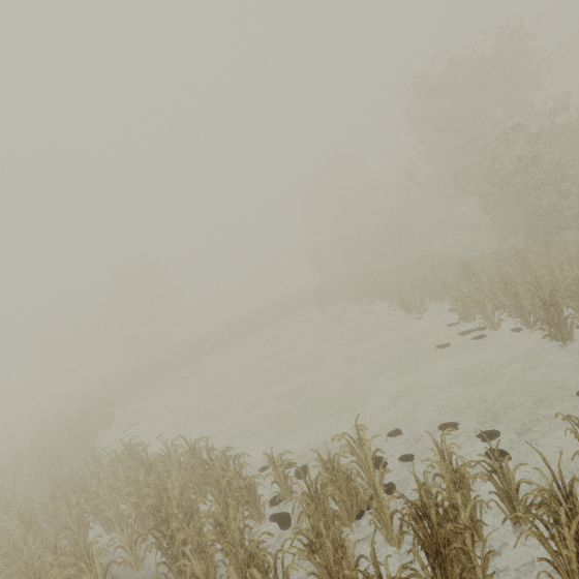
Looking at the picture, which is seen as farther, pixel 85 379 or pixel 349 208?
pixel 85 379

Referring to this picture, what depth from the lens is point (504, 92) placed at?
876 inches

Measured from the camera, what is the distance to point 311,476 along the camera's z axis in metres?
9.25

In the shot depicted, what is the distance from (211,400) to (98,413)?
7645mm

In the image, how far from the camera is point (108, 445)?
18.8 meters

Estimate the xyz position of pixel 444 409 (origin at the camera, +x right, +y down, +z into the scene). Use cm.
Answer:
(448, 349, 984)

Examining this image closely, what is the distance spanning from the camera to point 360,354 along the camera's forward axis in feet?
55.8

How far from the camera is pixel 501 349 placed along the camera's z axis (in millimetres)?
11593

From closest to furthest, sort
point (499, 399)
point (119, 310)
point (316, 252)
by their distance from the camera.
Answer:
point (499, 399), point (316, 252), point (119, 310)

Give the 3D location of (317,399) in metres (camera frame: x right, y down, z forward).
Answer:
(1.17, 4.60, 14.01)

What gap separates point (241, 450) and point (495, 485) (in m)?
8.93

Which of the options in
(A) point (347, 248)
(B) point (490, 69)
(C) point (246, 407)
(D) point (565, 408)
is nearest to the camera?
(D) point (565, 408)

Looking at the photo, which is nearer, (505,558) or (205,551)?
(505,558)

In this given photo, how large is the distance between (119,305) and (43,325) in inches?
701

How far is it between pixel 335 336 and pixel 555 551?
17.2 meters

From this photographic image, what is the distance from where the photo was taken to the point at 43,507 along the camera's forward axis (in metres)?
9.33

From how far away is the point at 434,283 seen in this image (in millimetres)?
17855

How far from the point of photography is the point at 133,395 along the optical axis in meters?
26.8

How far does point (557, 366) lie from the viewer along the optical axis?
9.52 meters

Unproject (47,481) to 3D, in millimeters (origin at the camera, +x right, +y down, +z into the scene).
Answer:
(-11241, 8872, 15232)

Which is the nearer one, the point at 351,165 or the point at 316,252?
the point at 316,252
